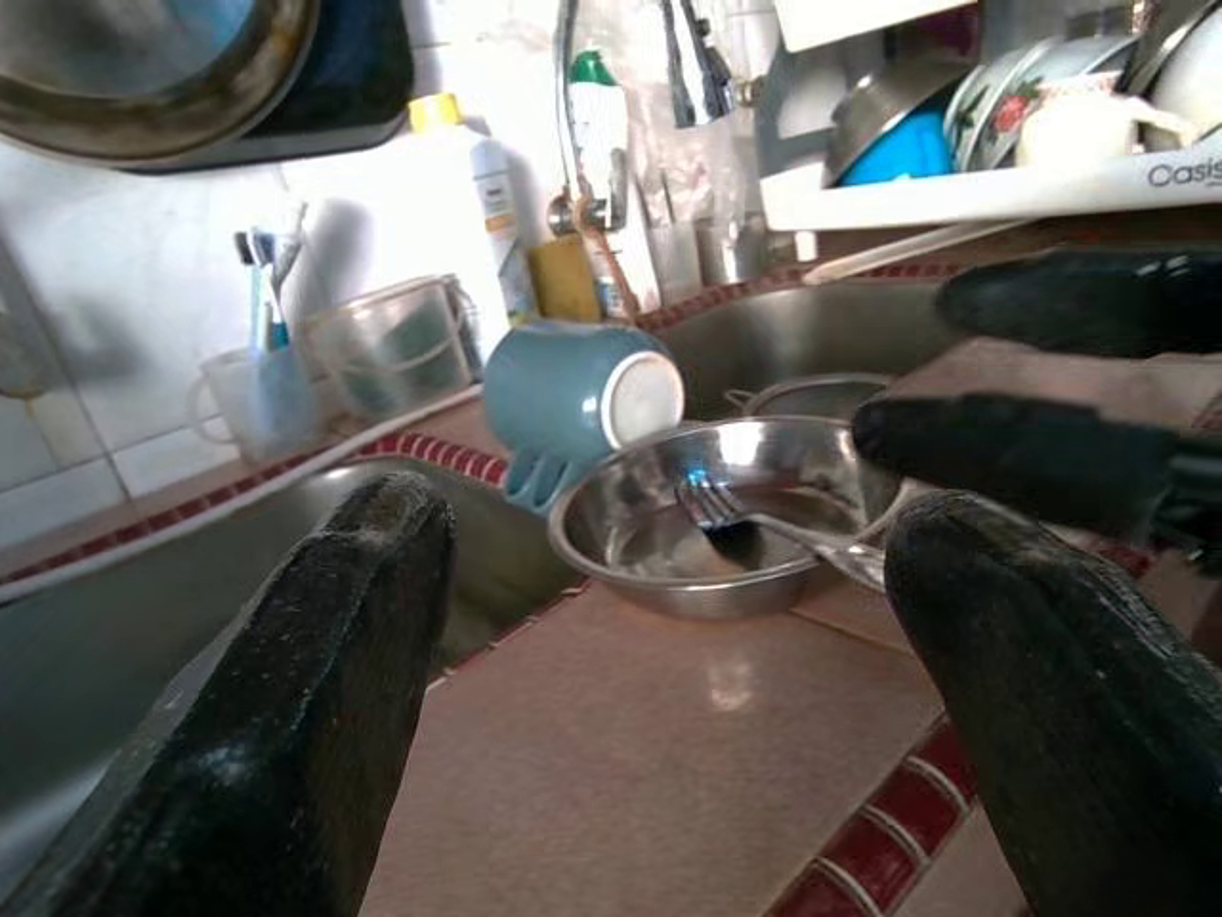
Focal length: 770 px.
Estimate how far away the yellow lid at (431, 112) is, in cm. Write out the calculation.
Physical size ≈ 4.1 cm
Edges: (409, 116), (460, 107)
Apparent size = √((460 - 409)² + (116 - 107)²) = 52 px
Depth = focal length · physical size / apparent size = 770 · 4.1 / 52 = 60.7 cm
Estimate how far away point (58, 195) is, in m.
0.515
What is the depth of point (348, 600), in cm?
6.9
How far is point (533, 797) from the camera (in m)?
0.216
